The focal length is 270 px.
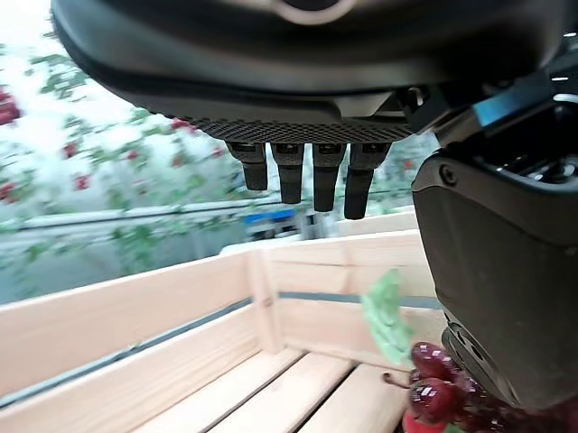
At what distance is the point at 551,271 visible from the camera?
2.25 inches

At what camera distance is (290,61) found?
4.9 cm

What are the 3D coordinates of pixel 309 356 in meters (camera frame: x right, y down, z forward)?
(0.009, 0.171, 0.361)

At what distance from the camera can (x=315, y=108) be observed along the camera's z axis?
0.06 m

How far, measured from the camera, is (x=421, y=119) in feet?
0.20

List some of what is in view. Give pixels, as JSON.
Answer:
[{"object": "red grapes", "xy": [433, 383]}]

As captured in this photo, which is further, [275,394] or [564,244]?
[275,394]

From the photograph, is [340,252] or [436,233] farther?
[340,252]

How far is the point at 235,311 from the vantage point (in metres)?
0.38

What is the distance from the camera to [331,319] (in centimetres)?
34.5

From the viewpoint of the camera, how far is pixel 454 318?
9.2 cm

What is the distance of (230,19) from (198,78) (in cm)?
1.3

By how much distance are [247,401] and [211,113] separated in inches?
12.55

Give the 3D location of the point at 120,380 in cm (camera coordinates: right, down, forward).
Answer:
(-17.6, 14.9, 26.8)

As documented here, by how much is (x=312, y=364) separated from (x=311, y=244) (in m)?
0.15

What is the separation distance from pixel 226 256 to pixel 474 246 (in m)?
0.33

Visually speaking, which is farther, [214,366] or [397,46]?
[214,366]

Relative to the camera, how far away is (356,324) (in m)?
0.33
